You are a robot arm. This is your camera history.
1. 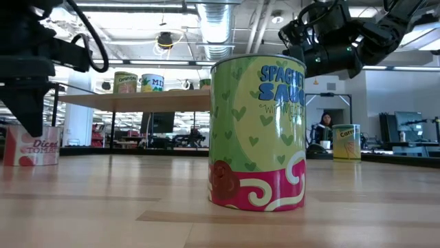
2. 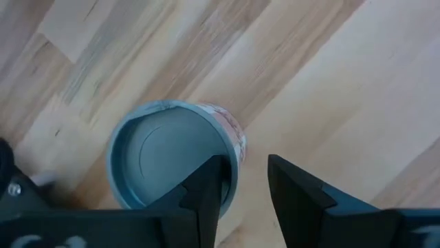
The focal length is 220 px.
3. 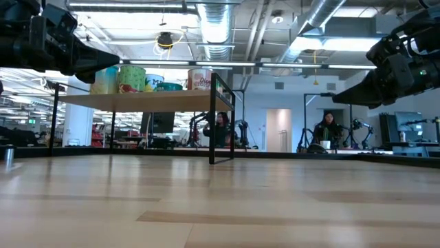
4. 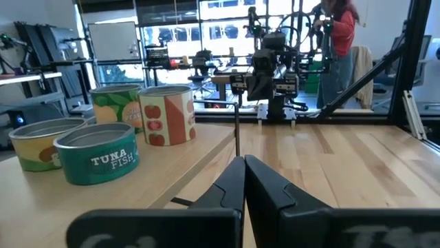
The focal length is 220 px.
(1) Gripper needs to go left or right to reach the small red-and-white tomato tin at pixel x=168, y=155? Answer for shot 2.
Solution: Going by the photo, left.
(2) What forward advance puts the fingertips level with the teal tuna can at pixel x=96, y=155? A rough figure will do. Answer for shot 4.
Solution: Around 2 inches forward.
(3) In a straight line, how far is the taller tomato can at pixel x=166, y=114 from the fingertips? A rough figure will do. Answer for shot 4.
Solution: The gap is 6 inches.
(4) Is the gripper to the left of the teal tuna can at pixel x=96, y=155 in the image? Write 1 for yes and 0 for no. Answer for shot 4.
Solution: 0
